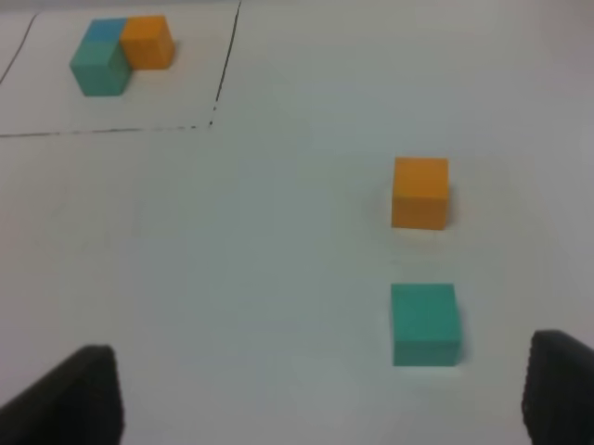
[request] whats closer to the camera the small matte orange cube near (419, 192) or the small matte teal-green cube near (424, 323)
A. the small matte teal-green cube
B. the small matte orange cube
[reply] A. the small matte teal-green cube
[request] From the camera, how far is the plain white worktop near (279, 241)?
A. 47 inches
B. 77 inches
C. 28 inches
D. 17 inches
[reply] D. 17 inches
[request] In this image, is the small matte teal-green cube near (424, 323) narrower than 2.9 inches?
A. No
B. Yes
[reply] B. Yes
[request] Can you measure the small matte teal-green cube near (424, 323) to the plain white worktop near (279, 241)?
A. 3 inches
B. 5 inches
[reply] B. 5 inches
